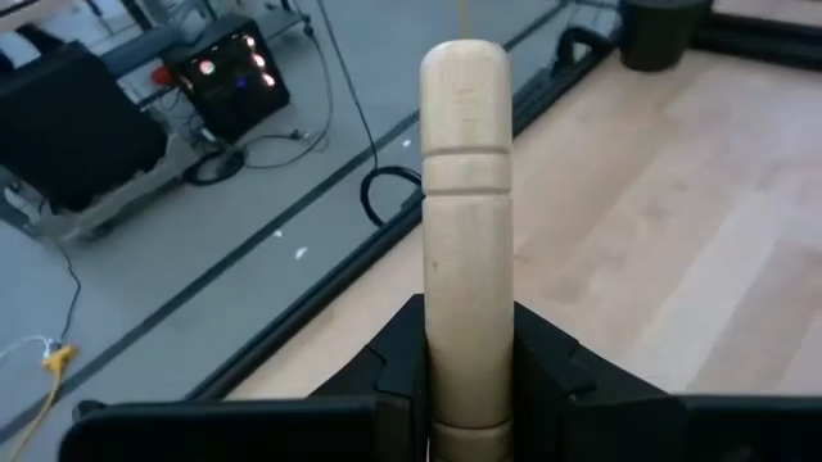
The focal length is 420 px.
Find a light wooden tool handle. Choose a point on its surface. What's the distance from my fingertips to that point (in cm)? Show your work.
Where the fingertips would meet: at (452, 308), depth: about 11.0 cm
Light wooden tool handle: at (466, 81), depth: about 7.3 cm
Forward = object depth - fingertip depth = 7.3 - 11.0 = -3.7 cm
Right of the fingertips: about -0.1 cm
Down from the fingertips: about -4.6 cm
Total distance = sqrt(forward^2 + right^2 + down^2) = sqrt((-3.7)^2 + (-0.1)^2 + (-4.6)^2) = 5.9 cm
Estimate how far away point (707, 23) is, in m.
0.613
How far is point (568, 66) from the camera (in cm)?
65.7
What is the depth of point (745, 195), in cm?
43.2
